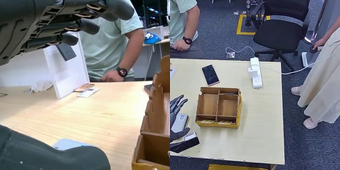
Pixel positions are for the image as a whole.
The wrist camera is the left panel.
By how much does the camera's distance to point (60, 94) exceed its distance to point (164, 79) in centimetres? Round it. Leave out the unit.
35
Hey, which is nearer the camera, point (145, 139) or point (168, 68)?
point (145, 139)
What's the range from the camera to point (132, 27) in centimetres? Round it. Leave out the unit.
81
